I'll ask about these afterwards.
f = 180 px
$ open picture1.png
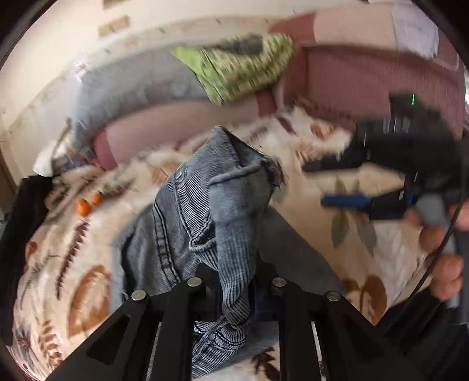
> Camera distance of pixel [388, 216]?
Maybe 14.1 centimeters.
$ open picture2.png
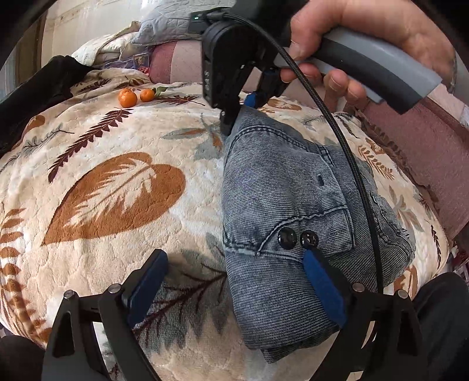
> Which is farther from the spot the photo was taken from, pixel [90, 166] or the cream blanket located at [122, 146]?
The cream blanket located at [122, 146] lies farther out.
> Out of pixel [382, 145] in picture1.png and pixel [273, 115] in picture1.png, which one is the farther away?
pixel [273, 115] in picture1.png
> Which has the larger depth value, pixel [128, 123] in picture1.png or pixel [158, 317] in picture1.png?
Pixel [128, 123] in picture1.png.
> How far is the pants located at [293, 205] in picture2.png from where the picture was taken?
11.9 centimeters or so.
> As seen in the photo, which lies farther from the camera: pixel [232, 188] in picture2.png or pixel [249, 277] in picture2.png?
I'd go with pixel [232, 188] in picture2.png.
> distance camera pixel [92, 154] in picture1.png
About 55.6 centimeters.
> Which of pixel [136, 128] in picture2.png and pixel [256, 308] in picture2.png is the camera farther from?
My answer is pixel [136, 128] in picture2.png.
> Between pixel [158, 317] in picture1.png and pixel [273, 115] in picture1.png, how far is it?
About 78.0 centimeters.
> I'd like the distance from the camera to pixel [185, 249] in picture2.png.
Its depth is about 12.5 centimeters.
